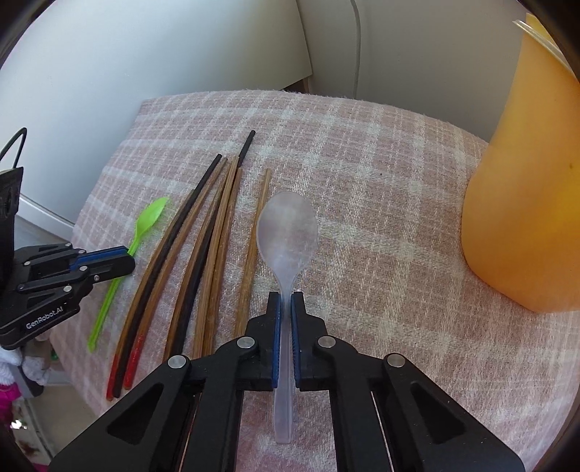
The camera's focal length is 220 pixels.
### Find the depth of point (274, 198).
a) 30 cm
b) 15 cm
b

### distance from camera to point (204, 62)?
a) 11 cm
b) 17 cm
c) 26 cm
c

### What depth would a depth sensor at the camera report for point (335, 308)?
a) 3 cm
b) 12 cm
c) 1 cm
d) 6 cm
b

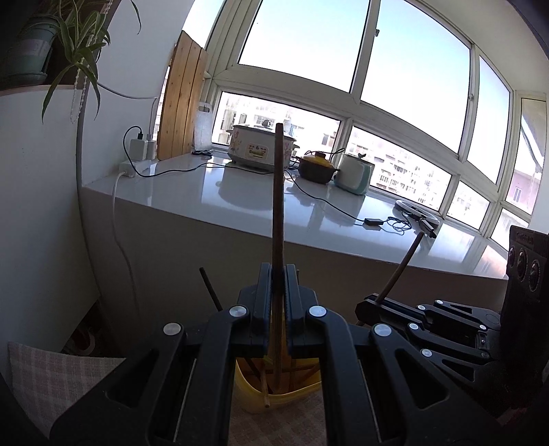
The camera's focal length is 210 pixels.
### Find the depth of point (168, 270).
a) 35 cm
b) 60 cm
a

### distance from camera to point (359, 316)?
a) 25 cm
b) 14 cm
c) 8 cm
d) 47 cm
b

### What depth would a depth sensor at the camera report for point (158, 236)?
a) 61 cm
b) 17 cm
c) 32 cm
c

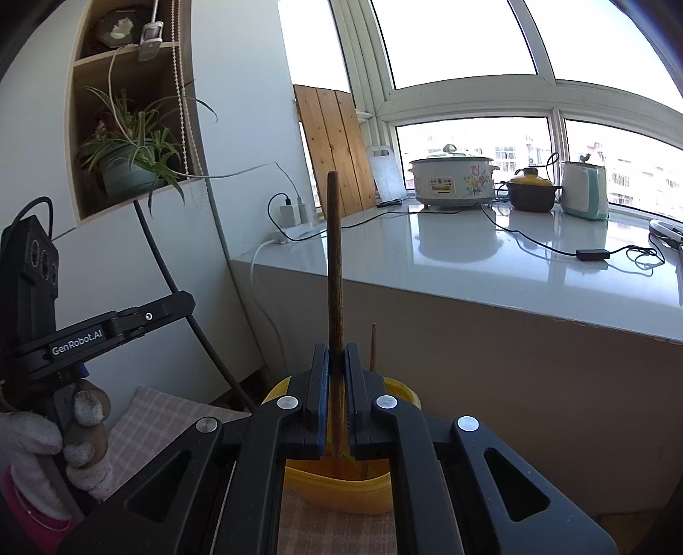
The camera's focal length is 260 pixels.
### Find the depth of point (205, 116).
a) 44 cm
b) 138 cm
c) 78 cm
a

### distance from camera to point (230, 322)?
a) 19 cm
b) 34 cm
c) 60 cm
c

### What depth would a depth sensor at the camera report for point (279, 377)?
a) 65 cm
b) 30 cm
a

